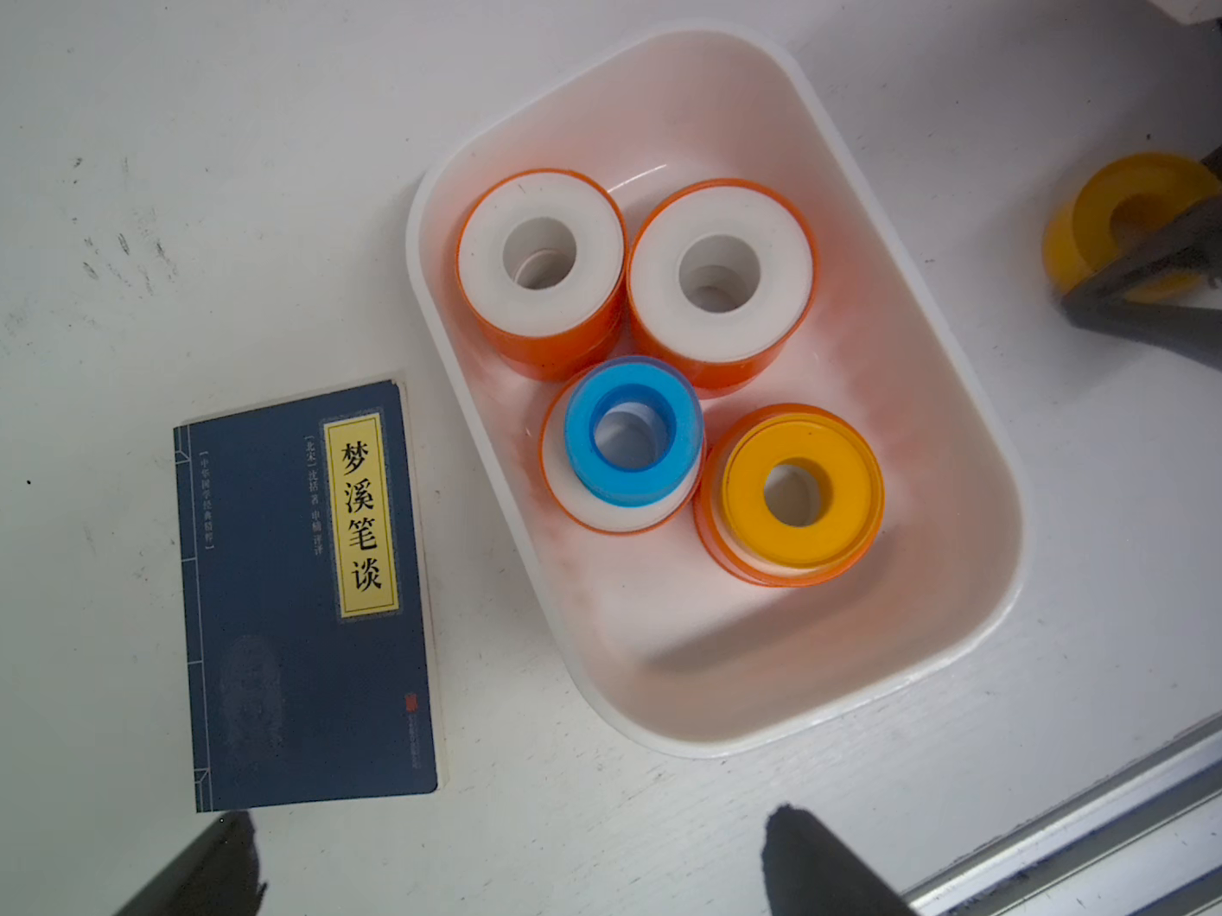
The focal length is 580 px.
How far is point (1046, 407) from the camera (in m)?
0.246
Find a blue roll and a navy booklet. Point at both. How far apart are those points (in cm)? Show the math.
Blue roll: pixel (633, 412), depth ≈ 24.3 cm
Navy booklet: pixel (298, 516), depth ≈ 29.0 cm
Difference across the image ≈ 16.4 cm
Depth difference = 29.0 − 24.3 = 4.7 cm
Total distance = √(difference across the image² + depth difference²) = √(16.4² + 4.7²) = 17.1 cm
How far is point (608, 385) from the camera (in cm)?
23.1
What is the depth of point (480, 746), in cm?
27.4
